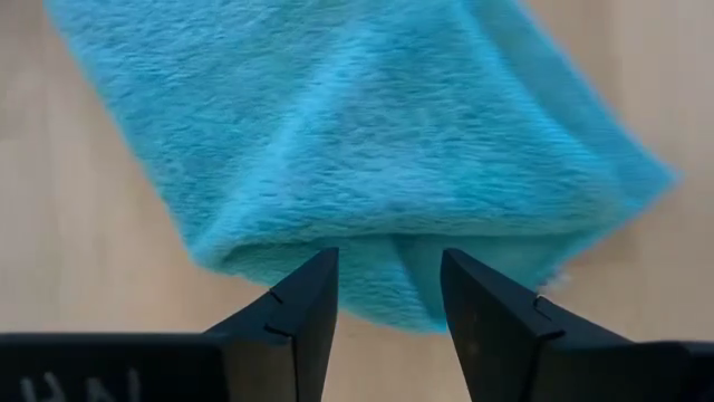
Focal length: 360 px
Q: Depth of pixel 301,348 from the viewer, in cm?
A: Approximately 6.1 centimetres.
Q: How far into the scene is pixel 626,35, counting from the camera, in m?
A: Approximately 0.129 metres.
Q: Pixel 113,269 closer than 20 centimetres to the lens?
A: Yes.
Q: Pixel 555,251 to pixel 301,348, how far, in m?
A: Approximately 0.103 metres.
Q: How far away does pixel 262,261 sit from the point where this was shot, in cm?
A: Approximately 13.2 centimetres.
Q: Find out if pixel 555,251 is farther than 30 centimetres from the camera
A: No.
